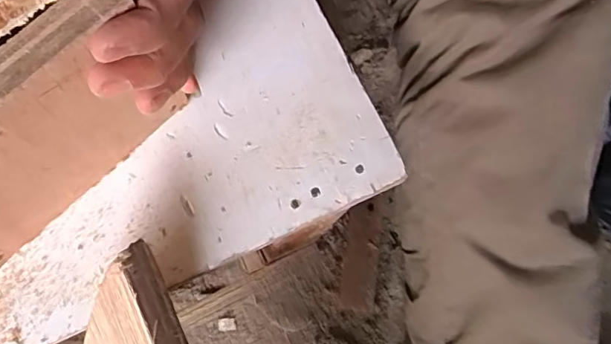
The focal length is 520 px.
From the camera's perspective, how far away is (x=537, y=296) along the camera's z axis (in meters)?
0.33

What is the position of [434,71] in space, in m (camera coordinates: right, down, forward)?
(0.079, -0.062, 0.328)

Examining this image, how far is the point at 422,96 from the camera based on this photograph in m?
0.33

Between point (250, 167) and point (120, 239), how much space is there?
75mm

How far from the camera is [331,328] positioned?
1.648 ft

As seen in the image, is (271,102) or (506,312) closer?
(271,102)

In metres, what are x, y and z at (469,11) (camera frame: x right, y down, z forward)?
(0.092, -0.091, 0.301)

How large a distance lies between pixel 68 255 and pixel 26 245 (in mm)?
21

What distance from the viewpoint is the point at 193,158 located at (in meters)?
0.27

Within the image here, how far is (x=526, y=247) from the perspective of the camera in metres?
0.32

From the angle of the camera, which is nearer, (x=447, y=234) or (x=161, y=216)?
(x=161, y=216)

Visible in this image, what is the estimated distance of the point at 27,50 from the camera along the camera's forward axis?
0.530 ft

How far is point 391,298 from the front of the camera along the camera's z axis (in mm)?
499

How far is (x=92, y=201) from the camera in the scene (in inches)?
10.11

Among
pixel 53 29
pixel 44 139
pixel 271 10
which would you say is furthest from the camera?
pixel 271 10

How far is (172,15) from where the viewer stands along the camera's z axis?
0.580 feet

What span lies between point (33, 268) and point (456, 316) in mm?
269

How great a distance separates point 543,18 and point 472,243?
0.450 feet

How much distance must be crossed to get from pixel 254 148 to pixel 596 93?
0.19 meters

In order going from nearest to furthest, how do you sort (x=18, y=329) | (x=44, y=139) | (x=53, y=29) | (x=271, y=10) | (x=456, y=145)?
(x=53, y=29) < (x=44, y=139) < (x=18, y=329) < (x=271, y=10) < (x=456, y=145)

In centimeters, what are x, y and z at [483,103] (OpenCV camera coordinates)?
(10.1, -3.9, 30.7)

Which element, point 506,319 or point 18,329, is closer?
point 18,329

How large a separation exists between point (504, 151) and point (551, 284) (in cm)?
9.1
